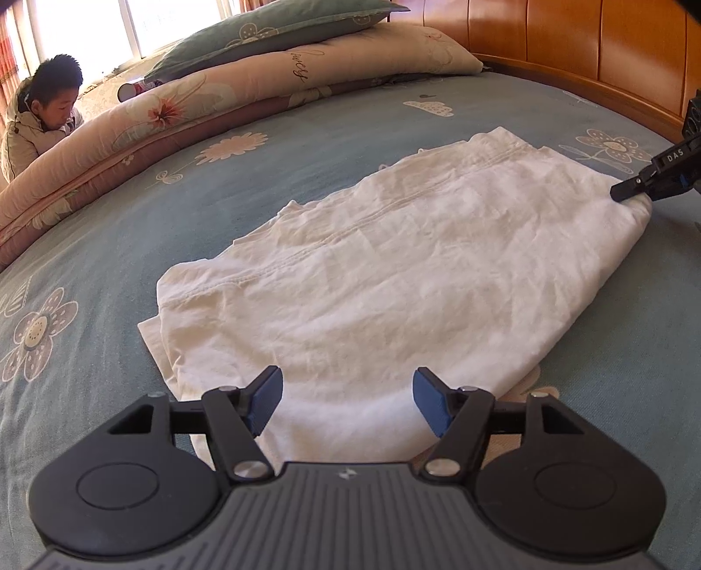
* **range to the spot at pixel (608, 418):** 15 centimeters
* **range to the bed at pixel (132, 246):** 38 centimeters
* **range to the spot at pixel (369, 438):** 14 centimeters
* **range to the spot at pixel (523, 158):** 34 centimeters
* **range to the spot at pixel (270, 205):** 37 centimeters
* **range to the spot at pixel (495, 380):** 16 centimeters
